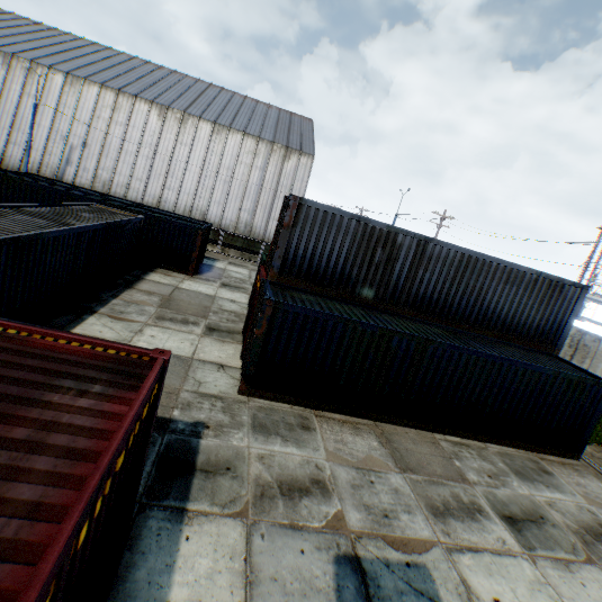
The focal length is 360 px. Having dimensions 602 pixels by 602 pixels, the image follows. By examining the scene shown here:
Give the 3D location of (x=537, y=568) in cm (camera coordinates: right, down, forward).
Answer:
(481, 543, 765)

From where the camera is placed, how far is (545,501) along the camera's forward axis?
33.0 feet

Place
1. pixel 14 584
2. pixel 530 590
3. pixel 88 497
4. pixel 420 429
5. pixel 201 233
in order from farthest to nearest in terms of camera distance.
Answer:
1. pixel 201 233
2. pixel 420 429
3. pixel 530 590
4. pixel 88 497
5. pixel 14 584

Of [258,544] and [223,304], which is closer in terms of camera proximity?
[258,544]

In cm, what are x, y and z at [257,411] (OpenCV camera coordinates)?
(-121, 301, 1007)

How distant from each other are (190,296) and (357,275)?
30.4ft

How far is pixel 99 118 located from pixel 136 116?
10.3 feet

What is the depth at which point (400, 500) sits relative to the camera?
8.38m

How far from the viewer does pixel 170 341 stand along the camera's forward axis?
1260 centimetres

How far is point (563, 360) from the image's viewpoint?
560 inches

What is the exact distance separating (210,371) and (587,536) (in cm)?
1071

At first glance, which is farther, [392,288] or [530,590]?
[392,288]

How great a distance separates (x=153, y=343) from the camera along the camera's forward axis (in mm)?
12070

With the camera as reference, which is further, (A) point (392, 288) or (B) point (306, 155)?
(B) point (306, 155)

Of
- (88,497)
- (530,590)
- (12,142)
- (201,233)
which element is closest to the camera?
(88,497)

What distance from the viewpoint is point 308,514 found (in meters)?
7.20

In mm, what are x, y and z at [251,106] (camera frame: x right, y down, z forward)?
(-5755, -22655, 40616)

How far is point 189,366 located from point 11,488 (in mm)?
8728

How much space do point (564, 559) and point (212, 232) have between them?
3182 cm

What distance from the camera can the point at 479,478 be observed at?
10161 mm

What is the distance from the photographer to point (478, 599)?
6.56m

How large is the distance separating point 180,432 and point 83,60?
41.6 metres

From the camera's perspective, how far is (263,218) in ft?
114
